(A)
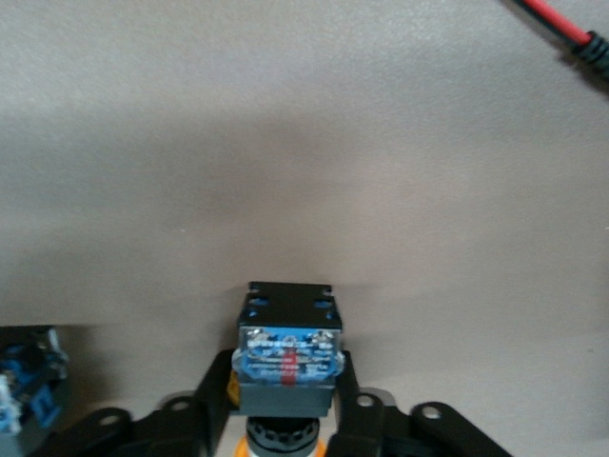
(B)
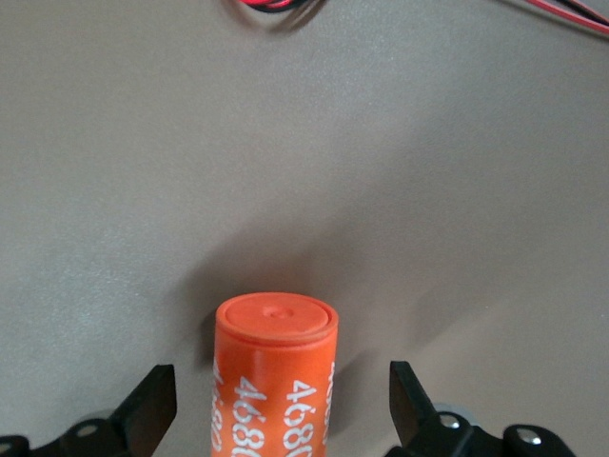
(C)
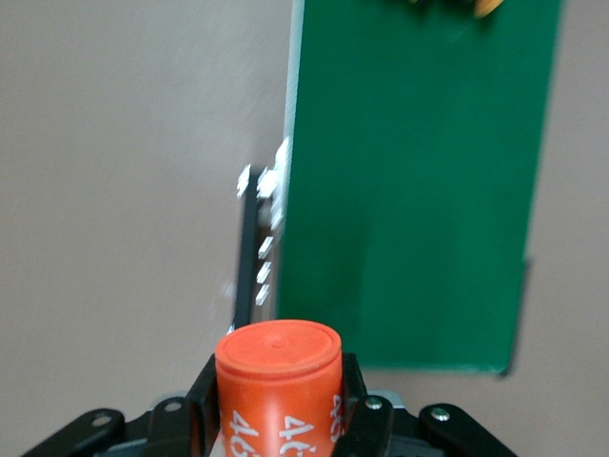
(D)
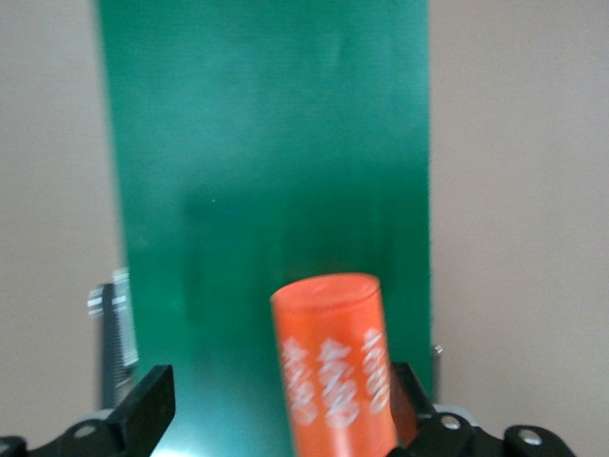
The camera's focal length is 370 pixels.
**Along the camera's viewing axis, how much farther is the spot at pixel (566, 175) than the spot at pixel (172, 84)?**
~10.6 centimeters.

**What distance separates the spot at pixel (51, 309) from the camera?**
~23.2 centimeters.

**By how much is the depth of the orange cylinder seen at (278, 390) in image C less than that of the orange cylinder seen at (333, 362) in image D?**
4.2 centimeters.

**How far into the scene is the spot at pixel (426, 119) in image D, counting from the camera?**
~17.6 centimeters.

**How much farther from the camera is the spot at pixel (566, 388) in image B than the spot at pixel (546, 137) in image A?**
5.9 centimeters.

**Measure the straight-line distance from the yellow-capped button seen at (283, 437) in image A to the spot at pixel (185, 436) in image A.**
~5.0 centimeters.

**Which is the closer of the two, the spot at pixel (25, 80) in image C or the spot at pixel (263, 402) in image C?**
The spot at pixel (263, 402) in image C.

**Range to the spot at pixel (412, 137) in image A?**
~12.4 centimeters.

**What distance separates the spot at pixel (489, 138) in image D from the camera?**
~25.8 centimeters.

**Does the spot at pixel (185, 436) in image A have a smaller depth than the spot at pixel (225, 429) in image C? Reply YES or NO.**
YES.

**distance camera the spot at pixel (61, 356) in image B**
~15.8 centimeters.

